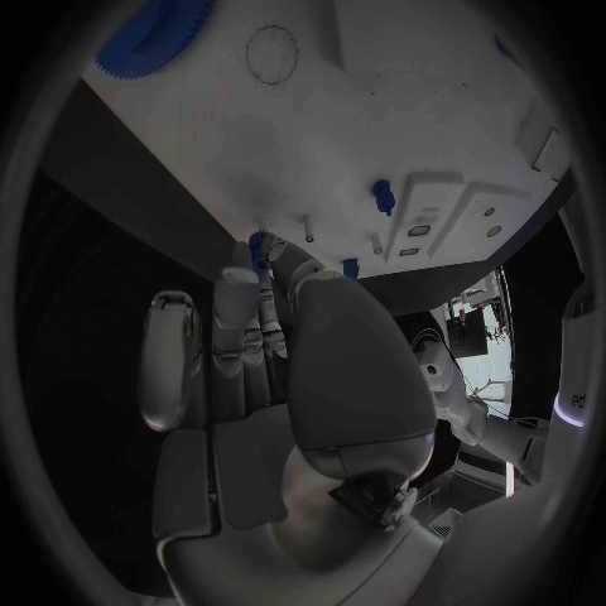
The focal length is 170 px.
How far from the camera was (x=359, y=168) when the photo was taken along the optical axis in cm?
9.9

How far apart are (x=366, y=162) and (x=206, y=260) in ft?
0.649

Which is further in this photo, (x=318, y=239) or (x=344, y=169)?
(x=318, y=239)

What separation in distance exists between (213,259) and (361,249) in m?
0.184

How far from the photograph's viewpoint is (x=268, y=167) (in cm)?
9.8

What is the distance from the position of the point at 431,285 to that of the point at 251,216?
0.392m

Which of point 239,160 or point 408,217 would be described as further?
point 408,217

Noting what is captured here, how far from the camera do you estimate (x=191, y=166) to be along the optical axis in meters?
0.085

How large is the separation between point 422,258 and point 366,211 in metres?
0.136

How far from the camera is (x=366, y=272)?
0.252 metres

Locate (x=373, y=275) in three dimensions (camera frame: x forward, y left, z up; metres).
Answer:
(0.266, -0.123, 0.035)

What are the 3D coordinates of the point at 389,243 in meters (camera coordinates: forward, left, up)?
(0.175, -0.104, 0.054)

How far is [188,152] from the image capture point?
76 mm

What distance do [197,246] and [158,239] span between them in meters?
0.048

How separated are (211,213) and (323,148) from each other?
101 millimetres

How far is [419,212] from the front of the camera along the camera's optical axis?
12.1 cm

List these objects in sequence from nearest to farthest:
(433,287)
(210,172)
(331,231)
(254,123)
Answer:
1. (254,123)
2. (210,172)
3. (331,231)
4. (433,287)

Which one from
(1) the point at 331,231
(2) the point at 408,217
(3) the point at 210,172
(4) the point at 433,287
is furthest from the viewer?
(4) the point at 433,287

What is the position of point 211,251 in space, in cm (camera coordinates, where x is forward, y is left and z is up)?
(18.1, 10.4, 4.7)

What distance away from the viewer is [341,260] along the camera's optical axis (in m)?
0.217

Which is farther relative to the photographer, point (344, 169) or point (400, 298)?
point (400, 298)

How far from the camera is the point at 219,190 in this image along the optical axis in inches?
4.23

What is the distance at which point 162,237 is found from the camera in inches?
5.65
